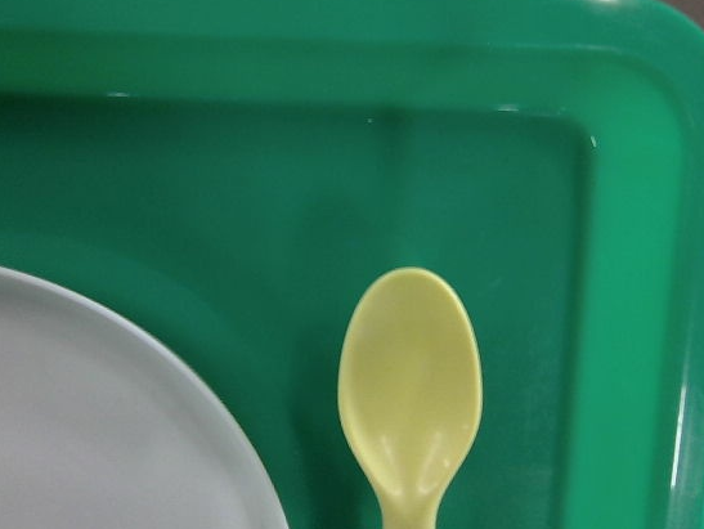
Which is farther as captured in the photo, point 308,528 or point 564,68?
point 308,528

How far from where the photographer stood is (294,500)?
184 millimetres

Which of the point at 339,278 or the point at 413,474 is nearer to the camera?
the point at 413,474

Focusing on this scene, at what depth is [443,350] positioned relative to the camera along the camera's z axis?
0.503 feet

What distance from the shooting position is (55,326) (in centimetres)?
16.5

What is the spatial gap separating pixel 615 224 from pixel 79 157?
15.2cm

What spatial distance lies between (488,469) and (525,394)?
26 millimetres

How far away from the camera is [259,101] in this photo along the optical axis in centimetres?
16.3

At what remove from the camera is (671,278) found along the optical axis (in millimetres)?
165

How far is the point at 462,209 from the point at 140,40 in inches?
3.74

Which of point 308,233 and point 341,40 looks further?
point 308,233

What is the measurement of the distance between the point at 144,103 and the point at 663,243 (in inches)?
5.85

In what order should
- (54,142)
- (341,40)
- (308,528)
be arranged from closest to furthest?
(341,40), (54,142), (308,528)

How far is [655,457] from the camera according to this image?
0.174 m

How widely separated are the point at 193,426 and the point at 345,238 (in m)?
0.068

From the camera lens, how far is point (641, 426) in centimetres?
17.5

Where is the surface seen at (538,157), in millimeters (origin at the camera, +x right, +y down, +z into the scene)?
(53, -30, 169)

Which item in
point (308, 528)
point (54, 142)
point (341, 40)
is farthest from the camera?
point (308, 528)

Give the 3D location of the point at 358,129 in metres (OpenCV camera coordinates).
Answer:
(0.002, -0.038, 0.166)

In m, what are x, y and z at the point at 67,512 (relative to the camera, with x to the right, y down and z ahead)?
(-0.082, 0.072, 0.175)

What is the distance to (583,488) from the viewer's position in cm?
18.5

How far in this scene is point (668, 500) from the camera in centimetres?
17.2

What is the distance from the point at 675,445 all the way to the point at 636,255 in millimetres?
55
